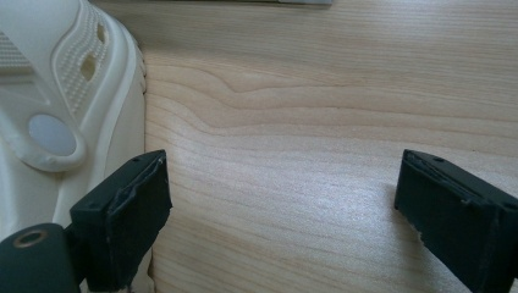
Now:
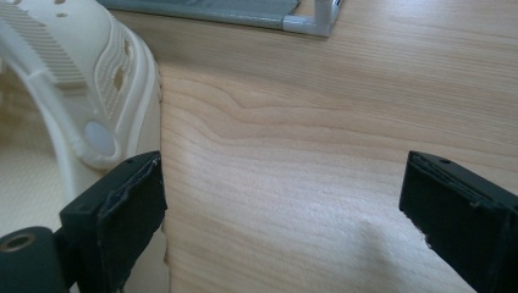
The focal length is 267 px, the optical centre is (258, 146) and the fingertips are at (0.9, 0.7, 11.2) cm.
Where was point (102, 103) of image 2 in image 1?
[62, 93]
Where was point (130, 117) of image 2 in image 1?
[102, 110]
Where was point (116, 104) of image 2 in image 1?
[84, 95]
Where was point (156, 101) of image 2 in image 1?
[140, 92]
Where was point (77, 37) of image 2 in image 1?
[31, 18]
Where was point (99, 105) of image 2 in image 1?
[56, 96]
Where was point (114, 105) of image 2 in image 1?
[80, 96]
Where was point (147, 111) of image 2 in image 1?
[125, 102]
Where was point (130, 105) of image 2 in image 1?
[102, 96]
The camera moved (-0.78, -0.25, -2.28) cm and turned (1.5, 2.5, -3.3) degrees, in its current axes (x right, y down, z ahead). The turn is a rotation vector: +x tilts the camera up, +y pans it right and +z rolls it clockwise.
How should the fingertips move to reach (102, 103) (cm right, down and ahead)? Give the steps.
In image 1: (62, 93)
Lens distortion: small
Without the rotation = (62, 93) rotated by (-1.5, -2.5, 3.3) degrees = (48, 87)
Parallax in x = 48 − 102 = -54 px
Pixels from centre = 48 − 258 = -210 px
Depth = (focal length × move right − pixels from centre × move ahead) ÷ parallax = (267 × (-0.78) − (-210) × (-2.28)) ÷ (-54) = (-208.26 − 478.8) ÷ (-54) = -687.06 ÷ (-54) = 12.7 cm
Right of the camera = (x − centre x) × depth ÷ focal length = (102 − 258) × 12.7 ÷ 267 = -7.4 cm
Down from the camera = (y − centre y) × depth ÷ focal length = (103 − 146) × 12.7 ÷ 267 = -2.0 cm
From the fingertips = (right, down, depth) − fingertips = (-7.4, -2.0, 12.7) − (0.9, 0.7, 11.2) = (-8.3, -2.7, 1.5) cm
Would closing now pinch that exact spot? no
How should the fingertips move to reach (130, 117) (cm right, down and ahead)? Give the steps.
In image 1: (102, 110)
Lens distortion: small
Without the rotation = (102, 110) rotated by (-1.5, -2.5, 3.3) degrees = (89, 107)
Parallax in x = 89 − 130 = -41 px
Pixels from centre = 89 − 258 = -169 px
Depth = (focal length × move right − pixels from centre × move ahead) ÷ parallax = (267 × (-0.78) − (-169) × (-2.28)) ÷ (-41) = (-208.26 − 385.32) ÷ (-41) = -593.58 ÷ (-41) = 14.5 cm
Right of the camera = (x − centre x) × depth ÷ focal length = (130 − 258) × 14.5 ÷ 267 = -7.0 cm
Down from the camera = (y − centre y) × depth ÷ focal length = (117 − 146) × 14.5 ÷ 267 = -1.6 cm
From the fingertips = (right, down, depth) − fingertips = (-7.0, -1.6, 14.5) − (0.9, 0.7, 11.2) = (-7.9, -2.3, 3.3) cm
Would closing now pinch that exact spot? no
